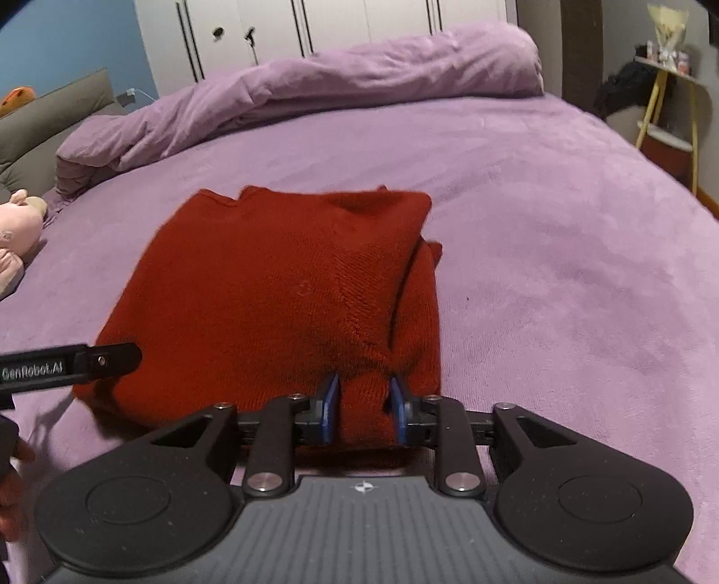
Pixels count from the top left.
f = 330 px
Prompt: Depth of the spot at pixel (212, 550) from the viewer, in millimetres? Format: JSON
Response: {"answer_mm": 37}

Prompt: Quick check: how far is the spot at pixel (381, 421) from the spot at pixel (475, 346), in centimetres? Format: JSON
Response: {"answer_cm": 8.3}

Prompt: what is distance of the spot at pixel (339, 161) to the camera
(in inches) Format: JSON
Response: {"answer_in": 16.9}

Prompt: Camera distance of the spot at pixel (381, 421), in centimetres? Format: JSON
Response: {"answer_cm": 12.7}

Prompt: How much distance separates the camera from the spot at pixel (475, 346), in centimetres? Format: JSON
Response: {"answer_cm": 18.4}

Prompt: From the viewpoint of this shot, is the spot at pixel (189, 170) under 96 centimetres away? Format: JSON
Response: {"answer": true}

